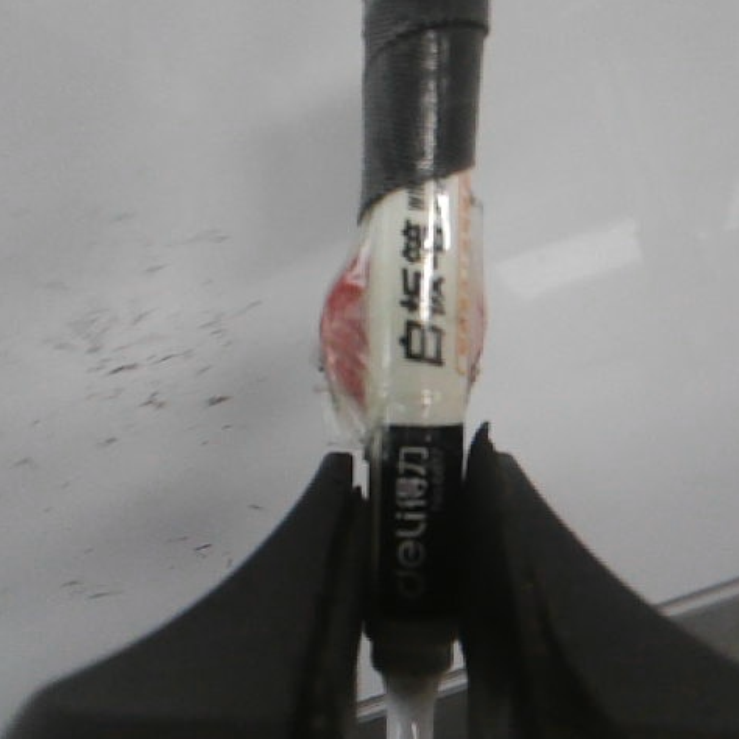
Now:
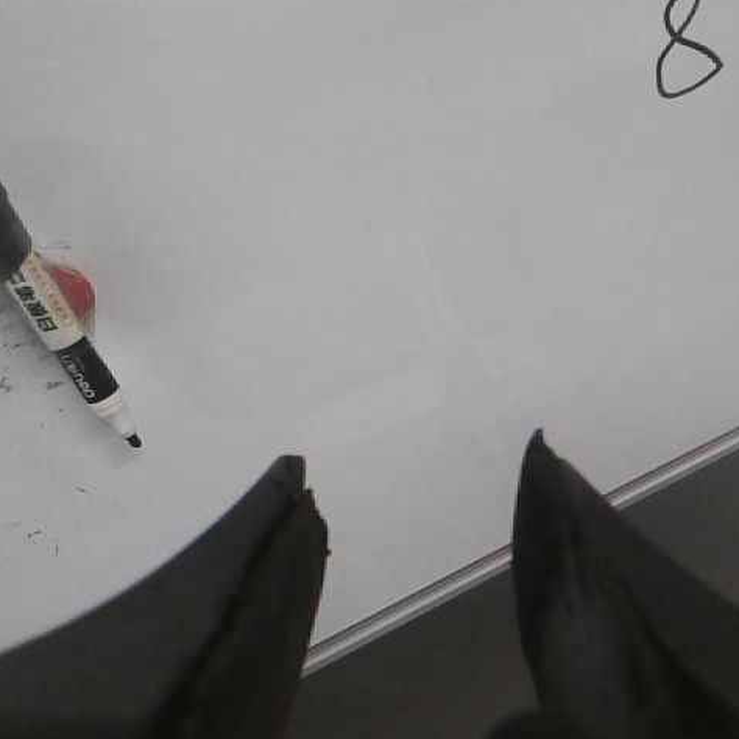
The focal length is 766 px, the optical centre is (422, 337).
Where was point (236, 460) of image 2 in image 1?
hidden
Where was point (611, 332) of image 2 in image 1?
out of view
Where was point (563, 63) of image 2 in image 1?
out of view
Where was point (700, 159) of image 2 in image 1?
out of view
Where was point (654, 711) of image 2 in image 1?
on the gripper
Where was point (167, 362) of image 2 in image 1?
hidden
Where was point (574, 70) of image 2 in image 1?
out of view
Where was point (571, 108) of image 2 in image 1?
out of view
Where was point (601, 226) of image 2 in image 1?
out of view
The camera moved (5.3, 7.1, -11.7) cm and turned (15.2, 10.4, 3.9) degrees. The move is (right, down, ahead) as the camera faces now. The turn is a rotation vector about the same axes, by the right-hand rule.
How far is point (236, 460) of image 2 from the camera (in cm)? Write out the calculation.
Match in image 1: hidden, so can't triangulate
Estimated depth: about 38.7 cm
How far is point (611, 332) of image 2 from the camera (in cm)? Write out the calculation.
Match in image 1: out of view, so can't triangulate
Estimated depth: about 44.1 cm
